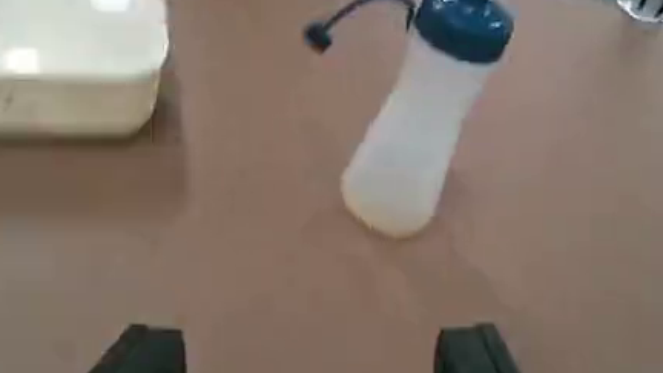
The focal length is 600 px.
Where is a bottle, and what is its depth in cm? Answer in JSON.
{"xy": [461, 31], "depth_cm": 30.4}
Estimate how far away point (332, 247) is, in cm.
38.0
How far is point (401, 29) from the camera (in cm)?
61.8
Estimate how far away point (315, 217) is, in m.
0.395
